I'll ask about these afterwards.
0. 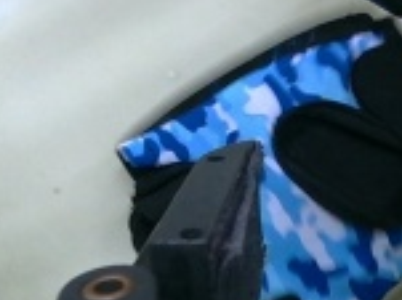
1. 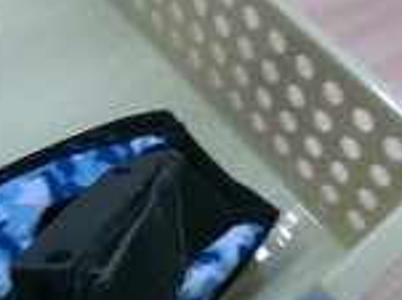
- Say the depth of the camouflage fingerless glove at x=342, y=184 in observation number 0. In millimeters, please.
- 175 mm
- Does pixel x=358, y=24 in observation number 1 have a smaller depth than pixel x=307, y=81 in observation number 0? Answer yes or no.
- No
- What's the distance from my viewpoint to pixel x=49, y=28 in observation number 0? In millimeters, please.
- 252 mm
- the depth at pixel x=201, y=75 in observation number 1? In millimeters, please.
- 275 mm
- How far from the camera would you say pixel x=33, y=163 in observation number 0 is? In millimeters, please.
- 224 mm
